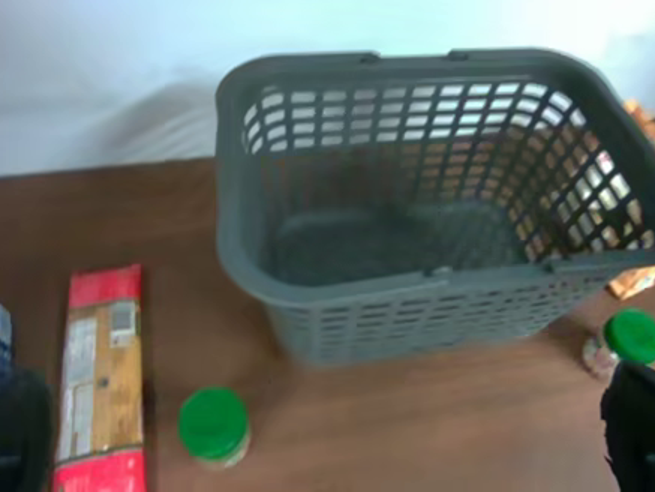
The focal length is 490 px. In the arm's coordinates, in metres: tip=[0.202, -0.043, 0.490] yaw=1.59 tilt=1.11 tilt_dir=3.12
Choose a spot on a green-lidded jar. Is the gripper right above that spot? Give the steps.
Green-lidded jar: pixel (210, 425)
Spot straight below the gripper: below the image
Error right in the image ≈ -0.105 m
Error up in the image ≈ 0.101 m
Image right, in the arm's axes = (cos(yaw), sin(yaw)) = (cos(1.59), sin(1.59)) = (-0.019, 1.000)
Image up, in the arm's axes = (-sin(yaw), cos(yaw)) = (-1.000, -0.019)
Move = error right * image right + error up * image up = -0.105 * (-0.019, 1.000) + 0.101 * (-1.000, -0.019) = (-0.099, -0.107) m
Goal = tip + move = (0.202, -0.043) + (-0.099, -0.107) = (0.103, -0.150) m
Length of the move = sqrt((-0.099)^2 + (-0.107)^2) = 0.146 m
Lined up (within 0.02 m)? 0.146 >= 0.02, so no
